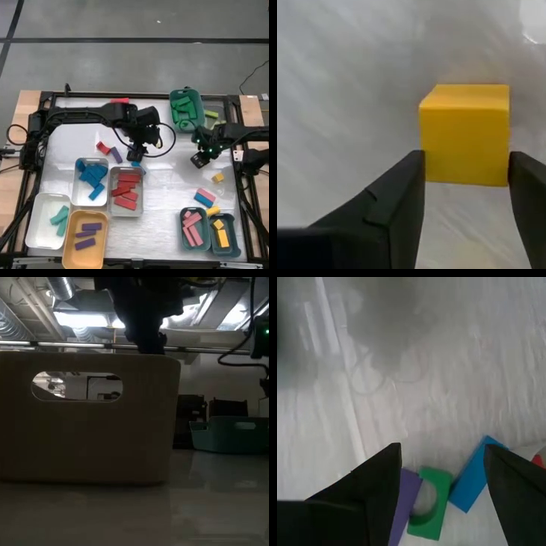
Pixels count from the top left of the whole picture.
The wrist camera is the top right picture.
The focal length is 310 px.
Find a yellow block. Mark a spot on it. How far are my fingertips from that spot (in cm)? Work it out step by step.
Where the fingertips would meet: at (468, 163), depth ≈ 10.9 cm
Yellow block: at (464, 134), depth ≈ 10.4 cm
Ahead = object depth − fingertip depth = 10.4 − 10.9 = -0.5 cm
Right of the fingertips ≈ -0.2 cm
Down from the fingertips ≈ -1.1 cm
Total distance = √(ahead² + right² + down²) = √((-0.5)² + (-0.2)² + (-1.1)²) = 1.2 cm
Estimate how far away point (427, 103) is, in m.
0.106
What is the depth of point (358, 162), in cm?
15.2
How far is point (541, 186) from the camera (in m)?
0.078
